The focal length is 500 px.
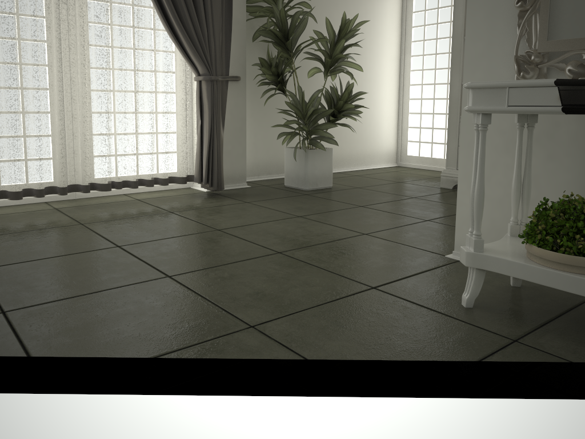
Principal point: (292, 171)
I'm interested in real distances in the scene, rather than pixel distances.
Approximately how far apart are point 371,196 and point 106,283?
8.24 ft

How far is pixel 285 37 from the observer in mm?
4140

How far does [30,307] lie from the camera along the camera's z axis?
179 centimetres

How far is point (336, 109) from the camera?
446cm

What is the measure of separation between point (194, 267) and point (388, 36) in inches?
178

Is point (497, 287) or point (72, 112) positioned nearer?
point (497, 287)

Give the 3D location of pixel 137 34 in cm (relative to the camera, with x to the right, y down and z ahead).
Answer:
(-113, -100, 368)

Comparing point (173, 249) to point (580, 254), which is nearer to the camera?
point (580, 254)

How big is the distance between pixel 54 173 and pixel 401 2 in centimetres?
440

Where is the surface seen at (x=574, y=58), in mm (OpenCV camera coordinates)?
(1095, -439, 1959)

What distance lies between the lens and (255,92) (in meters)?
4.86

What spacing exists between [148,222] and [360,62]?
3.45 metres

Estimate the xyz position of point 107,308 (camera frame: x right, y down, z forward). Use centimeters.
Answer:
(-66, 48, 178)

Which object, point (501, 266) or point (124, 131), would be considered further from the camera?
point (124, 131)

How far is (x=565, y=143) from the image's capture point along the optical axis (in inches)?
79.0

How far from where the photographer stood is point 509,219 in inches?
87.0

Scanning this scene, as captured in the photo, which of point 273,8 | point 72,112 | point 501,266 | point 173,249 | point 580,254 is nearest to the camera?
point 580,254

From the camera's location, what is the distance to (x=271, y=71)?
4371mm

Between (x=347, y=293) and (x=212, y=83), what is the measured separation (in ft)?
7.75

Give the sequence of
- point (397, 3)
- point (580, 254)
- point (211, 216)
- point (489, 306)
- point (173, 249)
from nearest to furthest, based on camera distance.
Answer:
point (580, 254)
point (489, 306)
point (173, 249)
point (211, 216)
point (397, 3)

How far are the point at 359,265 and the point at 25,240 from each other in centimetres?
175

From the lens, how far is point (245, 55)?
14.4 feet

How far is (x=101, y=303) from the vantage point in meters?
1.83
